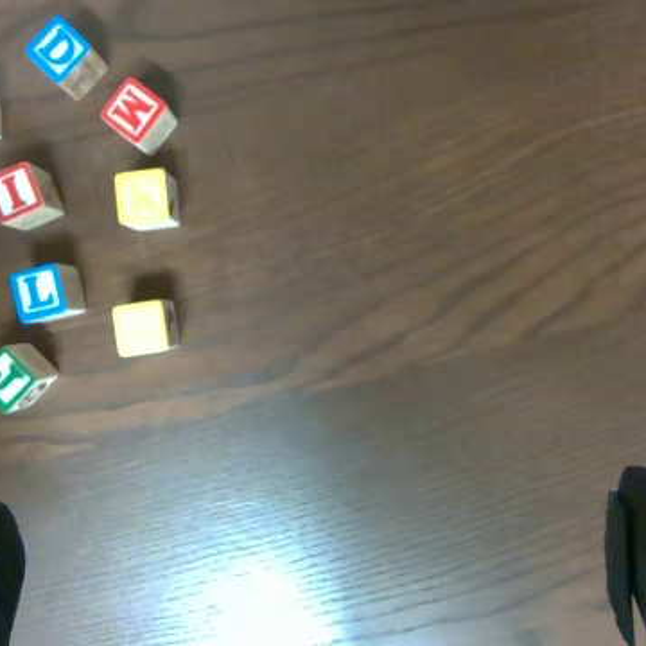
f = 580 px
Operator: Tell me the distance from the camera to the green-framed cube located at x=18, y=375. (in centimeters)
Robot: 35.1
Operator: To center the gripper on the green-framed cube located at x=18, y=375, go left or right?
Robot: left
